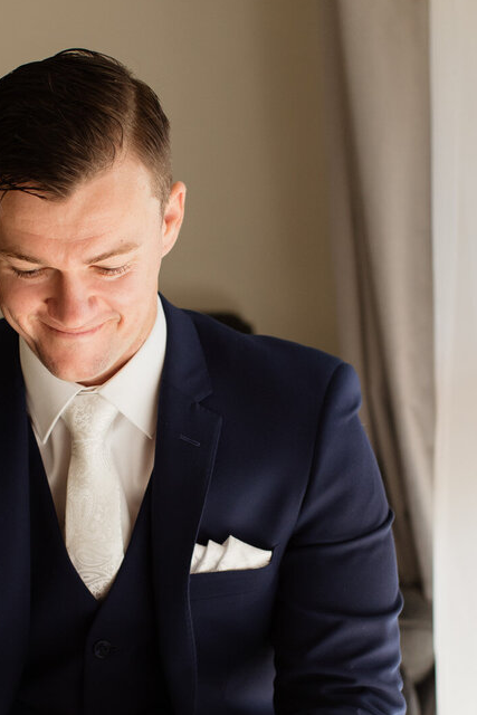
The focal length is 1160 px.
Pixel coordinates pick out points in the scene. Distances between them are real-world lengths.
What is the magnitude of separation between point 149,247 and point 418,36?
112 cm

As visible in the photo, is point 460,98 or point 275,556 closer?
point 275,556

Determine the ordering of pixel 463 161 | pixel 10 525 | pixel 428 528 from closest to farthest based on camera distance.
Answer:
pixel 10 525 < pixel 463 161 < pixel 428 528

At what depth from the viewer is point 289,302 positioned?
271 cm

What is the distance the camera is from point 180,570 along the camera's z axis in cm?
130

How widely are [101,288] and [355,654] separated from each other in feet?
1.66

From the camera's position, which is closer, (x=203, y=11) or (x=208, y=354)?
(x=208, y=354)

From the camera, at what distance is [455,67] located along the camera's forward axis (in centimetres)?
199

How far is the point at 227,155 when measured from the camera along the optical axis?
105 inches

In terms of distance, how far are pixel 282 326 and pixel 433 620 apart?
0.85m

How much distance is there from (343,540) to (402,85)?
111cm

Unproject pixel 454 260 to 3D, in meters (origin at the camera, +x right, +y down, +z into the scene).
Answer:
(0.36, -0.16, 2.00)

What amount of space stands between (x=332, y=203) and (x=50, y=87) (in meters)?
1.26

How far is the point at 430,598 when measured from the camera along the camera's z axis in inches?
90.7

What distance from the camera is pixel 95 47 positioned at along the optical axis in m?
2.66

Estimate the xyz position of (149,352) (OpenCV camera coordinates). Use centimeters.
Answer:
(-11, -1, 140)

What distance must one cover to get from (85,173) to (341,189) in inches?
50.3

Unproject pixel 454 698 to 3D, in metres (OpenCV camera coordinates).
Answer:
(0.37, 0.59, 1.99)

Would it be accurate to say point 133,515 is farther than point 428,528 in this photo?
No

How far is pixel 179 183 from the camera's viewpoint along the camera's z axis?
135cm

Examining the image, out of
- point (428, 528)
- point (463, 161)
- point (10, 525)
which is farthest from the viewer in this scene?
point (428, 528)

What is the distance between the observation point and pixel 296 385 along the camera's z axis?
1422mm

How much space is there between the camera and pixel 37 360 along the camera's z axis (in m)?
1.40
